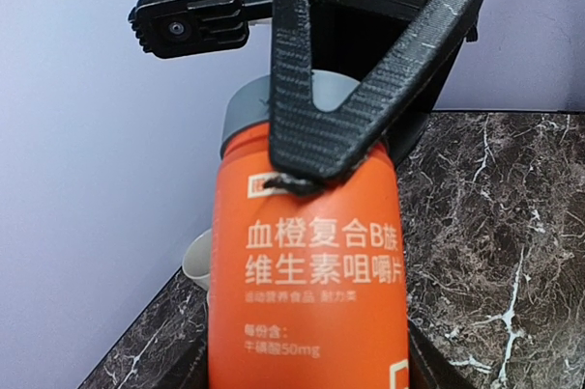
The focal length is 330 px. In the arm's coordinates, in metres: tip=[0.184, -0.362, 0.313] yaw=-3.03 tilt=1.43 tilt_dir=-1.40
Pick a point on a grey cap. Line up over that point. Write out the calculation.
Grey cap: pixel (248, 105)
Going straight down, the gripper lands at: (309, 340)
Offset right in the picture ~ 0.012 m, ignoring height (the point only appears left of the landing spot because of the viewpoint)
Offset up in the picture ~ 0.031 m
Picture right, in the arm's axes = (cos(yaw), sin(yaw)) = (cos(-3.03), sin(-3.03)) = (-0.994, -0.111)
Picture up, in the arm's axes = (-sin(yaw), cos(yaw)) = (0.111, -0.994)
Move = offset right * picture right + offset up * picture up = 0.012 * (-0.994, -0.111) + 0.031 * (0.111, -0.994) = (-0.008, -0.032) m
New position = tip + move = (0.184, -0.362) + (-0.008, -0.032) = (0.176, -0.394) m
Length of the move = sqrt((-0.008)**2 + (-0.032)**2) = 0.033 m
Lined up already (within 0.02 m)? 0.033 >= 0.02, so no
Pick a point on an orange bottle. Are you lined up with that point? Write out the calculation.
Orange bottle: pixel (307, 308)
Going straight down, the gripper lands at: (309, 340)
Offset right in the picture ~ 0.014 m
Offset up in the picture ~ -0.012 m, ignoring height (the point only appears above the landing spot because of the viewpoint)
Picture right, in the arm's axes = (cos(yaw), sin(yaw)) = (cos(-3.03), sin(-3.03)) = (-0.994, -0.111)
Picture up, in the arm's axes = (-sin(yaw), cos(yaw)) = (0.111, -0.994)
Move = offset right * picture right + offset up * picture up = 0.014 * (-0.994, -0.111) + (-0.012) * (0.111, -0.994) = (-0.015, 0.010) m
New position = tip + move = (0.184, -0.362) + (-0.015, 0.010) = (0.169, -0.352) m
Length of the move = sqrt((-0.015)**2 + 0.010**2) = 0.018 m
Lined up (within 0.02 m)? 0.018 < 0.02, so yes
